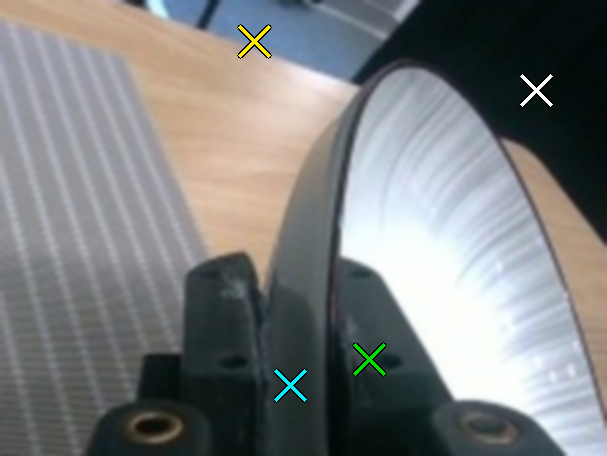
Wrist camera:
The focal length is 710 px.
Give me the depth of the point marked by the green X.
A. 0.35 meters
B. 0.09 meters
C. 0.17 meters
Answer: B.
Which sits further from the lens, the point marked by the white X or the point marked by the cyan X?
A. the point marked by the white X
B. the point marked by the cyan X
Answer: A.
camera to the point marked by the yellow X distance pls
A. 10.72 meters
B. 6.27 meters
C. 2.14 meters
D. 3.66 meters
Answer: C.
